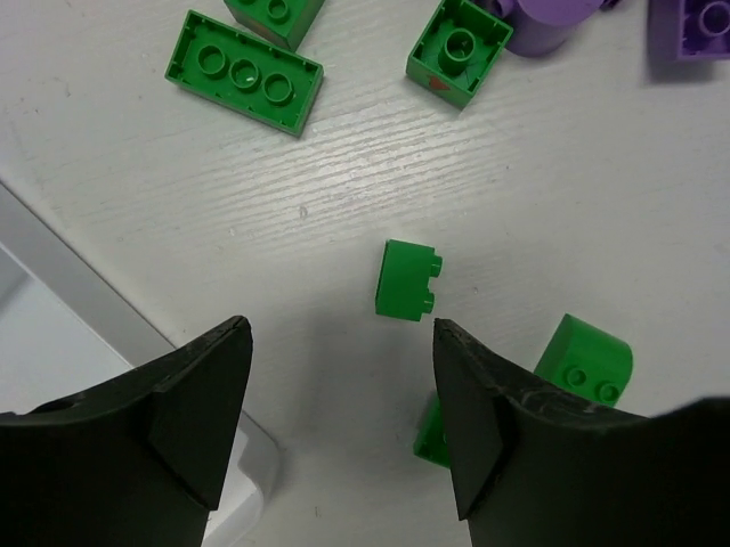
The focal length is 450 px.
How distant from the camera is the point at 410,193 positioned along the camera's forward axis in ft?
0.69

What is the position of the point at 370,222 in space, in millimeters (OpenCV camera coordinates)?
(7, -26, 214)

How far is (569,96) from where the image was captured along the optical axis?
0.20 m

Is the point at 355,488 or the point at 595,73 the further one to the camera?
the point at 355,488

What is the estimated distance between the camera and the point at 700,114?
0.668 feet

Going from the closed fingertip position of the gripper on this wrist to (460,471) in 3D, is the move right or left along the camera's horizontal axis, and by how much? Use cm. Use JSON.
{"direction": "right", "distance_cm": 3.1}

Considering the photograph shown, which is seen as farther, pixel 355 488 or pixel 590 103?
pixel 355 488

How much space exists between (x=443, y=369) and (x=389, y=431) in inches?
4.28

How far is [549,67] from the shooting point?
204 mm

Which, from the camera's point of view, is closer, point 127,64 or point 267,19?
point 267,19

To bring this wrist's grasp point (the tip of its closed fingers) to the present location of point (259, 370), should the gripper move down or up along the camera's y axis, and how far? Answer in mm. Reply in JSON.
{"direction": "down", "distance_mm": 30}

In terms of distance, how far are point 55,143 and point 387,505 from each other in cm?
24.4

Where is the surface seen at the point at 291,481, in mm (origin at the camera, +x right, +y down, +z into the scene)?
(-33, 104, 228)

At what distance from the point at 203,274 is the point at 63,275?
0.06 meters

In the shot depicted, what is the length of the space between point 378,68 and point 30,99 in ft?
0.55

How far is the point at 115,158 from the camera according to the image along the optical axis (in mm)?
215

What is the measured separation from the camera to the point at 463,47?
19.4 cm

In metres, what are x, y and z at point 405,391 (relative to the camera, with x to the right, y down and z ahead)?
(0.024, 0.056, 0.222)

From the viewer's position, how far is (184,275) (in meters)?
0.22

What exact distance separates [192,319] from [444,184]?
0.14 metres

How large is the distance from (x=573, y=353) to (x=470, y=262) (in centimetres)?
6.1

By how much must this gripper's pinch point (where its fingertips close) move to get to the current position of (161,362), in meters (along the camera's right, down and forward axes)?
(-0.039, 0.003, -0.048)

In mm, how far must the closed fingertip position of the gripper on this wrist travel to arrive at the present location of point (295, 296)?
74

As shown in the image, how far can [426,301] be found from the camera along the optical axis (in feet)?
0.61

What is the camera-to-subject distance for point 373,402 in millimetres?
223
